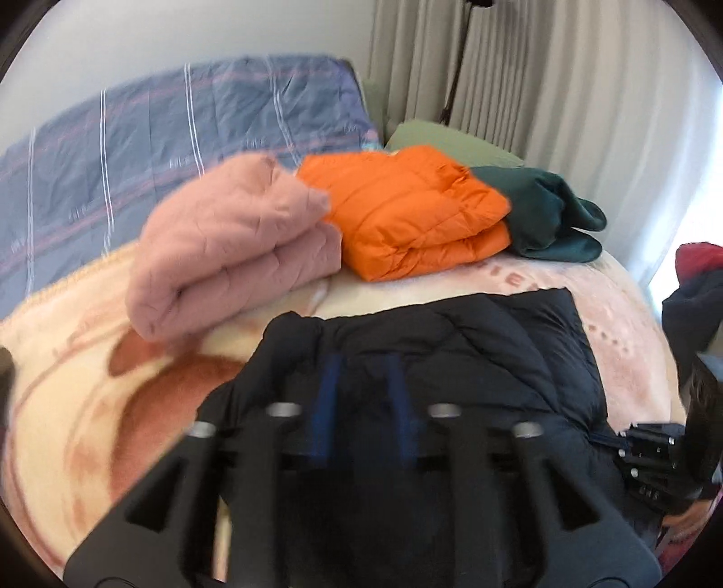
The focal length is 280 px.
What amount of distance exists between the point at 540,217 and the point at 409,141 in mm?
826

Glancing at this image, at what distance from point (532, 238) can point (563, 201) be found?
0.281 ft

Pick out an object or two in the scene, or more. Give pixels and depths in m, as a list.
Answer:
- folded orange puffer [407, 217]: 0.288 m
- folded pink quilted garment [235, 244]: 0.215 m
- blue plaid duvet [158, 149]: 0.586 m
- dark green garment [551, 222]: 0.313 m

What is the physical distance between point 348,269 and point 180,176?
2.162ft

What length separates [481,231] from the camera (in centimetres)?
33.8

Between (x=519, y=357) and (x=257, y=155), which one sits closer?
(x=519, y=357)

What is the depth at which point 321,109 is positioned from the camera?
2.834 ft

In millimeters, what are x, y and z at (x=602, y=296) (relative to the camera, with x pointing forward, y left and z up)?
(301, -355, -13)

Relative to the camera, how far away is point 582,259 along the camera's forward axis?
1.178ft

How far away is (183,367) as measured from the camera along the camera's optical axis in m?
0.20

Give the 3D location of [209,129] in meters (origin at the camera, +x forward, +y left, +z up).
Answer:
(0.670, 0.478, 0.491)

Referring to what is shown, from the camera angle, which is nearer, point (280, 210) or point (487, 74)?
point (280, 210)

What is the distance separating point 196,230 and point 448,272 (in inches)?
10.94

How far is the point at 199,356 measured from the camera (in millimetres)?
212

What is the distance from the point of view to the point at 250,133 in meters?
0.74

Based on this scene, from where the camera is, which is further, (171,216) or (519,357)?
(171,216)

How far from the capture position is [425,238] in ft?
0.94

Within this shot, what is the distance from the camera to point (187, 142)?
0.64m
